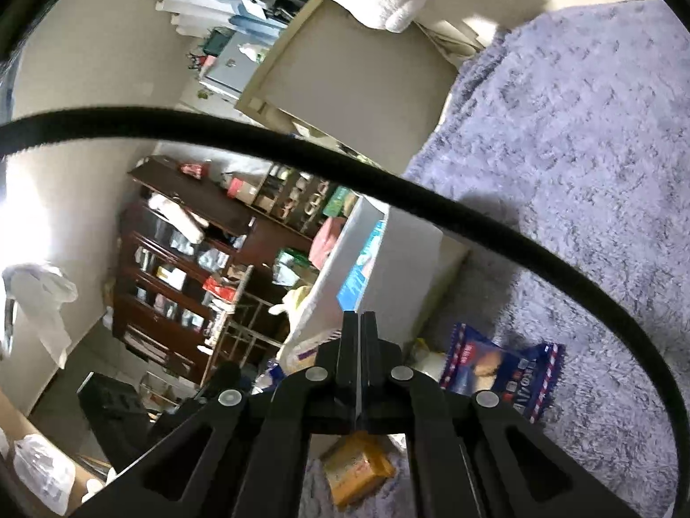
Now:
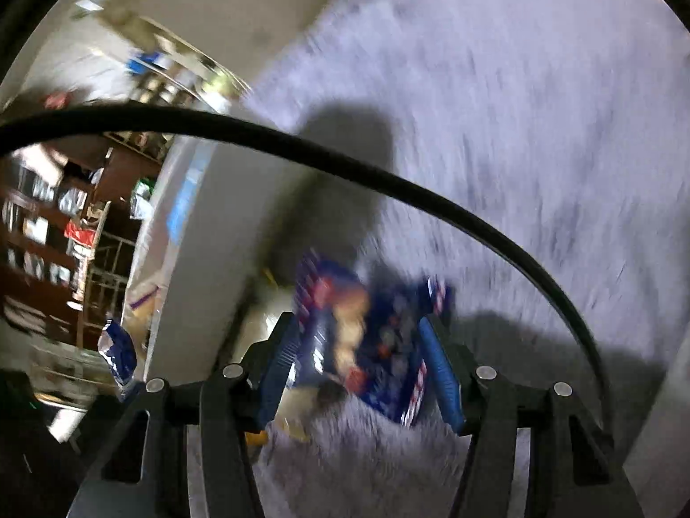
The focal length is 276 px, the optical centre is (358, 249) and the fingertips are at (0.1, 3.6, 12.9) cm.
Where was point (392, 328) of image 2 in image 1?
[516, 382]
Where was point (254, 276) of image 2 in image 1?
[410, 342]
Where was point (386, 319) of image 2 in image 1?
[512, 376]
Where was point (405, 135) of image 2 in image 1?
[526, 223]
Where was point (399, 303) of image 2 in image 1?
[522, 364]
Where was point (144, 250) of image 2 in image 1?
[307, 314]
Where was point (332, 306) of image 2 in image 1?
[473, 363]
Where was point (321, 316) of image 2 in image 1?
[464, 367]
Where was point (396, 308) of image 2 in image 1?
[520, 368]
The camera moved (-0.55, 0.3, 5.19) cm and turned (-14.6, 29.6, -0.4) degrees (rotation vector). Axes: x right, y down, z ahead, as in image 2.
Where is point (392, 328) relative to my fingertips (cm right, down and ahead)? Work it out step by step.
Match in image 1: (516, 382)
Lens distortion: too large to triangulate
Estimated depth ≈ 14.1 cm
Right of the camera ≈ 1.8 cm
Down from the camera ≈ 4.2 cm
From the fingertips = (right, down, depth) - fingertips = (1.8, 4.2, 14.1) - (0.1, 3.6, 12.9) = (1.7, 0.6, 1.2) cm
Is that point where the fingertips would close? maybe
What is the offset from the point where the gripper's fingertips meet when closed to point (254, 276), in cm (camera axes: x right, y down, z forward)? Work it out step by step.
Match in image 1: (410, 342)
Lens distortion: small
Without the rotation = (410, 342) rotated by (14.6, -29.6, 0.4) degrees = (263, 269)
Shift in x = 263 - 254 = 9 px, too small to triangulate
Estimated depth ≈ 22.7 cm
Right of the camera ≈ -9.0 cm
Down from the camera ≈ 2.4 cm
From the fingertips = (right, down, depth) - fingertips = (-9.0, 2.4, 22.7) - (0.1, 3.6, 12.9) = (-9.1, -1.2, 9.8) cm
Is that point where the fingertips would close? no
